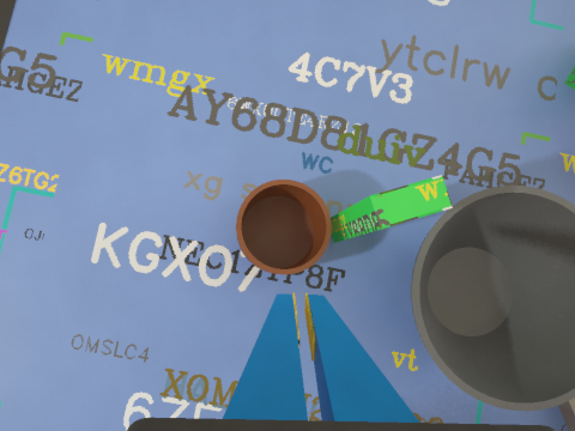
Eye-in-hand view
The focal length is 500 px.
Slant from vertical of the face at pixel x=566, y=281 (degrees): 27
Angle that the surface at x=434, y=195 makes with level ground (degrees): 0
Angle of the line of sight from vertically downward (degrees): 9
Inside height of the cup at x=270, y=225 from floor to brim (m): 0.033
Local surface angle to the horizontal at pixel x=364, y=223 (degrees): 90
